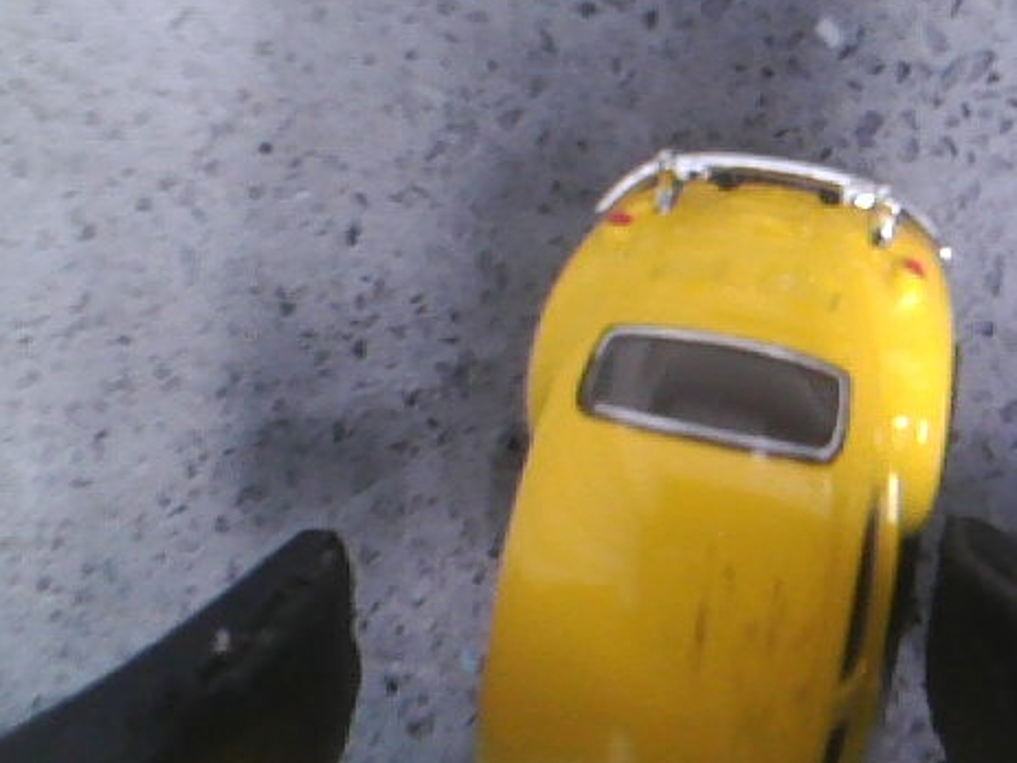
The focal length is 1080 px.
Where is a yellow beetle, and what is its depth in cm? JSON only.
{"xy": [741, 374], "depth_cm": 9.8}
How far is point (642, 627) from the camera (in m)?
0.094
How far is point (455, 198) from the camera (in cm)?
14.1
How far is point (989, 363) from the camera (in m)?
0.126
